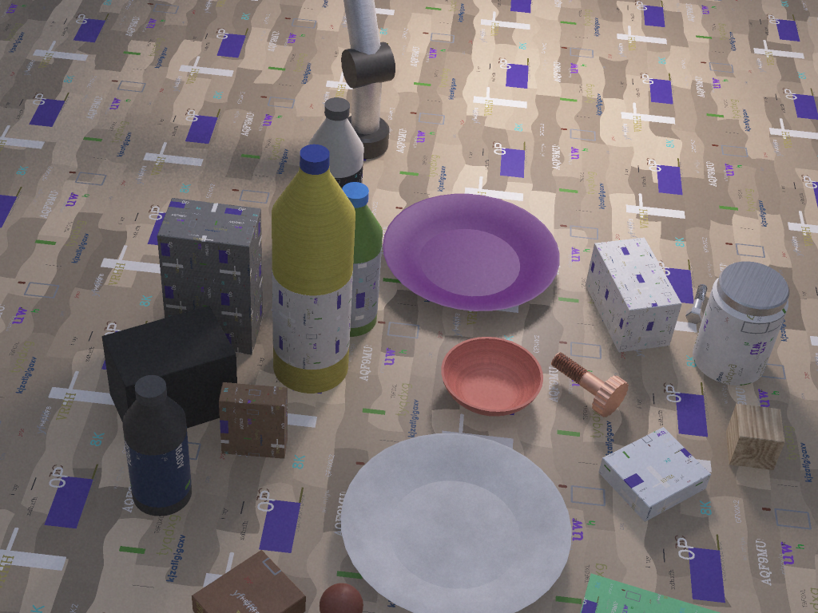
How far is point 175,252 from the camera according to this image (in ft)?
4.609

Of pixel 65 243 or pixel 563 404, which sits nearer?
pixel 563 404

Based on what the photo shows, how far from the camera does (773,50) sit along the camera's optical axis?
2.073m

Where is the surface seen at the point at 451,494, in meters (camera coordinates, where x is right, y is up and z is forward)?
(0.046, -0.202, 1.370)

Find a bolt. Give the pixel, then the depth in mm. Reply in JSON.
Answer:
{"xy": [697, 304], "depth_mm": 1597}

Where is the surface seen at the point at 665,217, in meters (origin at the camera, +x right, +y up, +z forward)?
(0.351, 0.122, 1.743)

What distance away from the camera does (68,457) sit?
1.377 m

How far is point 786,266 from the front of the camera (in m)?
1.684

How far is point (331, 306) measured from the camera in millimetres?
1380

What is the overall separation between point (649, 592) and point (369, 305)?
47.0 centimetres

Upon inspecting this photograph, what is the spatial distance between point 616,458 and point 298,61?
880mm

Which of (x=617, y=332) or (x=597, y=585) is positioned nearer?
(x=597, y=585)

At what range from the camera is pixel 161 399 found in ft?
4.056

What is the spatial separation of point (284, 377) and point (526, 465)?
0.972ft

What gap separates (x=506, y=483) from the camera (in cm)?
137.9

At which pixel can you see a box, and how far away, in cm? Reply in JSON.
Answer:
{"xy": [251, 590], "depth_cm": 124.0}

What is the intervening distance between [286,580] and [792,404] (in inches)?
25.42

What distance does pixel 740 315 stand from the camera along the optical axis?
4.735 feet

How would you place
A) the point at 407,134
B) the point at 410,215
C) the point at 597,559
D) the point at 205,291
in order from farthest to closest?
1. the point at 407,134
2. the point at 410,215
3. the point at 205,291
4. the point at 597,559
